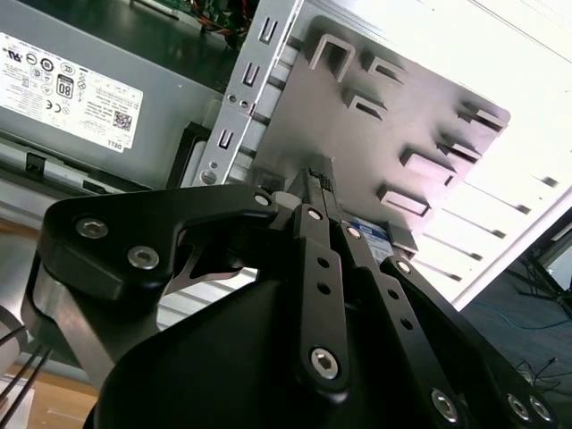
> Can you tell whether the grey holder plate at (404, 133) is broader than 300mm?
nope
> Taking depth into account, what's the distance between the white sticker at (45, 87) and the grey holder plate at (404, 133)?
about 30.3cm
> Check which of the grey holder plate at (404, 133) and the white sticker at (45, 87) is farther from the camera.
the grey holder plate
